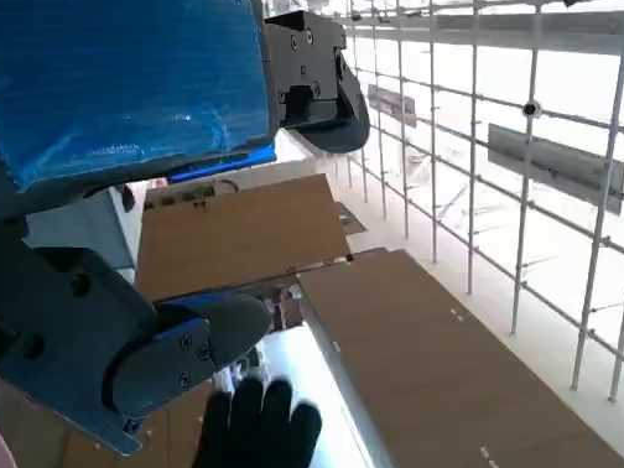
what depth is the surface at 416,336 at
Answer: around 2777 millimeters
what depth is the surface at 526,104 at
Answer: around 2783 millimeters
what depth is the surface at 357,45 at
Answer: around 4529 millimeters
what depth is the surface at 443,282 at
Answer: around 3637 millimeters
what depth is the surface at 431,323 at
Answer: around 2863 millimeters
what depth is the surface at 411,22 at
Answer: around 3677 millimeters
